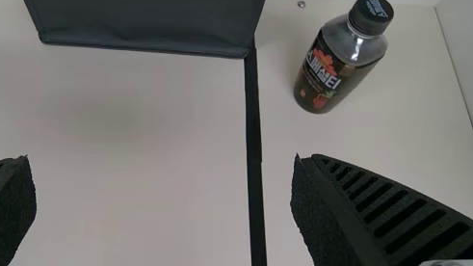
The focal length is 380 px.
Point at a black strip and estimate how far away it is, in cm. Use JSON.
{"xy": [252, 113], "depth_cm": 50.1}
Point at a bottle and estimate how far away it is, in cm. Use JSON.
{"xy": [349, 45], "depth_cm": 39.5}
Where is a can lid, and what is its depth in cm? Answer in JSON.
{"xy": [370, 16], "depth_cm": 36.7}
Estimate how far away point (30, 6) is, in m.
0.468
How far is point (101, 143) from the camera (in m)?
0.468
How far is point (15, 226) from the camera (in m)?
0.101
